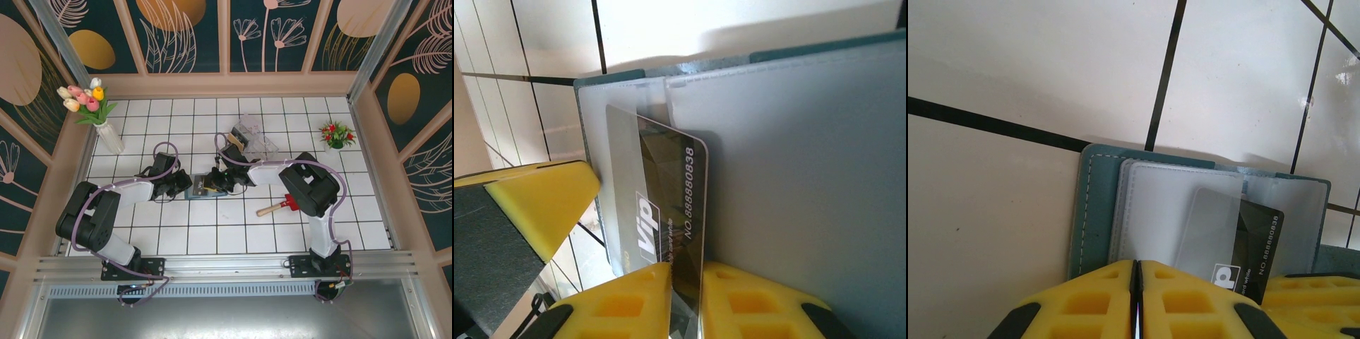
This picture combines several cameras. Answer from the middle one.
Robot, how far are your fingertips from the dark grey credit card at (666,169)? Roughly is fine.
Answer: approximately 0.04 m
